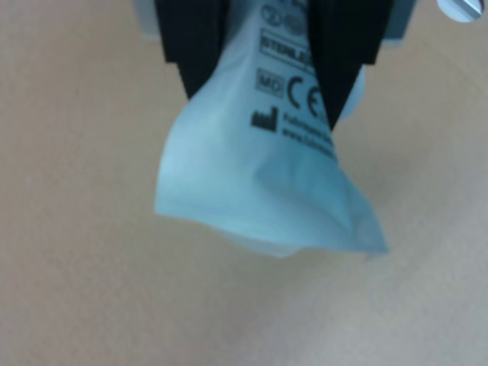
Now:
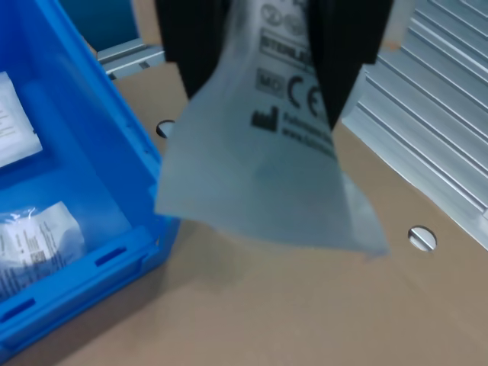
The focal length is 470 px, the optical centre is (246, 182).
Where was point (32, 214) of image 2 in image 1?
out of view
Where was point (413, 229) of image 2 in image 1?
out of view
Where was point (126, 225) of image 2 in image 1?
out of view
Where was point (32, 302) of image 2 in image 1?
out of view
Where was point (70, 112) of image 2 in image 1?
out of view
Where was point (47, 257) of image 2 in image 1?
out of view
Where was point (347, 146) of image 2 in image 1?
out of view
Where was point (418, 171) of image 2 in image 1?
out of view
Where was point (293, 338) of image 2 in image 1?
out of view
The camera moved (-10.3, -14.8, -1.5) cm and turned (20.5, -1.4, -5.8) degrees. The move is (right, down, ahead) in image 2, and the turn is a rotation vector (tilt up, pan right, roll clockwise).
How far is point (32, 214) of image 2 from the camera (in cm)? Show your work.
Match in image 1: out of view, so can't triangulate
Depth ~ 32.0 cm
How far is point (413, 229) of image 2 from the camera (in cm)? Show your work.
Match in image 1: out of view, so can't triangulate
Depth ~ 41.2 cm
